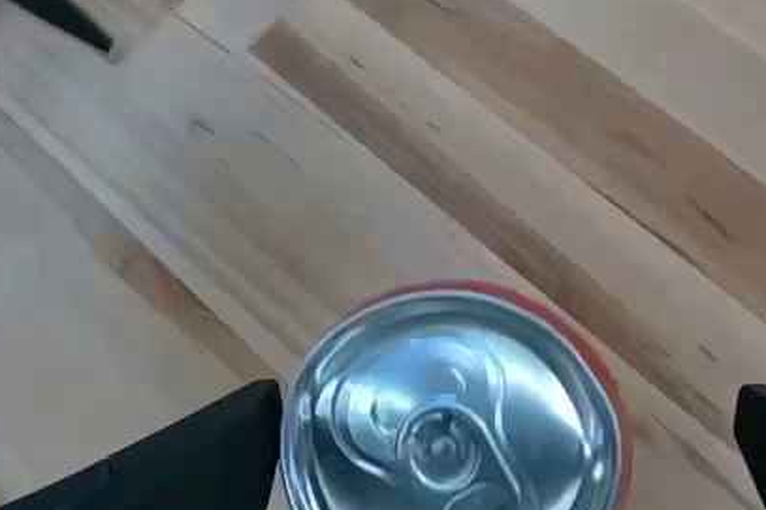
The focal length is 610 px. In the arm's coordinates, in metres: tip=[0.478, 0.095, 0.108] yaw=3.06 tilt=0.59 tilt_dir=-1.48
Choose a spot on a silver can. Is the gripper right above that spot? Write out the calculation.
Silver can: pixel (458, 469)
Where the gripper would land: (524, 404)
Offset right in the image ≈ -0.011 m
Offset up in the image ≈ -0.011 m
Image right, in the arm's axes = (cos(yaw), sin(yaw)) = (cos(3.06), sin(3.06)) = (-0.997, 0.082)
Image up, in the arm's axes = (-sin(yaw), cos(yaw)) = (-0.082, -0.997)
Move = offset right * image right + offset up * image up = -0.011 * (-0.997, 0.082) + (-0.011) * (-0.082, -0.997) = (0.012, 0.010) m
Goal = tip + move = (0.478, 0.095) + (0.012, 0.010) = (0.490, 0.105) m
Distance to move = sqrt(0.012^2 + 0.010^2) = 0.016 m
Lined up (within 0.02 m)? 0.016 < 0.02, so yes
